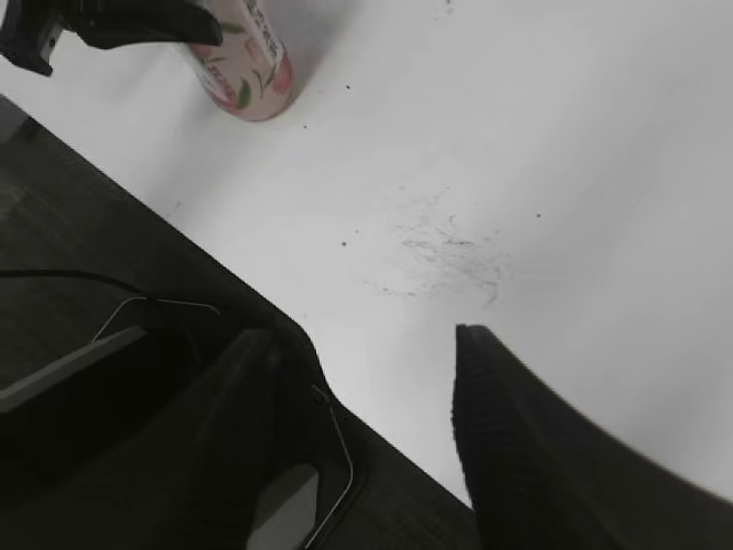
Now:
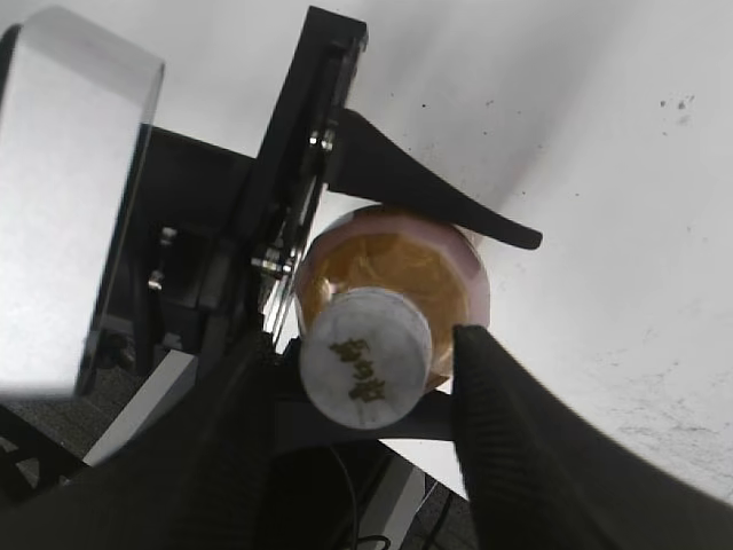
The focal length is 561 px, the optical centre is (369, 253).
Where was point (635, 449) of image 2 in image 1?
[416, 260]
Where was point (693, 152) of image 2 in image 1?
[458, 35]
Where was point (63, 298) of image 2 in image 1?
out of view
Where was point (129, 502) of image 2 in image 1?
on the gripper
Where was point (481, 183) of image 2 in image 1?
[310, 51]
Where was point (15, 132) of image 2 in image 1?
out of view
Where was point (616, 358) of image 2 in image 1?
[403, 184]
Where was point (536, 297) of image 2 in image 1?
[345, 136]
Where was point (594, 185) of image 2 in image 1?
[391, 55]
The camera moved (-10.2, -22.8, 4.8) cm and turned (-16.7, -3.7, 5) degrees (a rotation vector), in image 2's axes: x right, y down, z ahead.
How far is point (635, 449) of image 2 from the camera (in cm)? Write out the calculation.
In image 1: (416, 260)
Lens distortion: small
Corrected for the turn = (416, 260) rotated by (16.7, 3.7, -5) degrees = (449, 86)
Disparity in y = 86 − 449 = -363 px
Pixels from centre = 86 − 253 = -167 px
Depth = (focal length × move down − pixels from centre × move ahead) ÷ disparity = (561 × (-22.8) − (-167) × 4.8) ÷ (-363) = (-12790.8 − (-801.6)) ÷ (-363) = -11989.2 ÷ (-363) = 33.0 cm
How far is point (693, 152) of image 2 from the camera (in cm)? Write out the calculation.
In image 1: (458, 35)
Lens distortion: small
Corrected for the turn = (458, 35) rotated by (16.7, 3.7, -5) degrees = (485, -200)
Disparity in y = -200 − 152 = -352 px
Pixels from centre = -200 − 253 = -453 px
Depth = (focal length × move down − pixels from centre × move ahead) ÷ disparity = (561 × (-22.8) − (-453) × 4.8) ÷ (-352) = (-12790.8 − (-2174.4)) ÷ (-352) = -10616.4 ÷ (-352) = 30.2 cm
